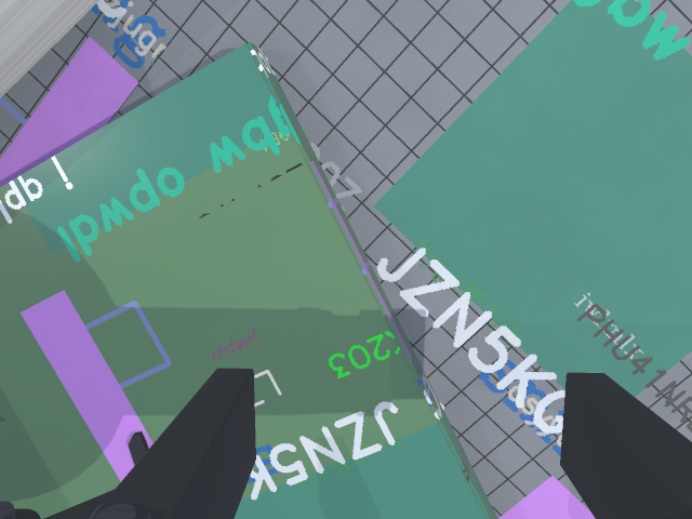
**Question:** Looking down from my wrist, is the book off to my left?
**Answer:** yes

**Question:** Is pixel (7, 420) within a radius of 60mm around the gripper fingertips?
**Answer:** no

**Question:** How much should the end effector move right or left, up or down, and forward or back to get to pixel (252, 325)? Measure in mm.
**Answer:** 44 left, 7 up and 47 forward

**Question:** How far laterally do the gripper fingers have to travel to be aligned with pixel (351, 516)? Measure in mm.
**Answer:** 13 left

**Question:** Determine if the end effector, advanced 86mm along its pointing direction, would still be short of the book.
**Answer:** no

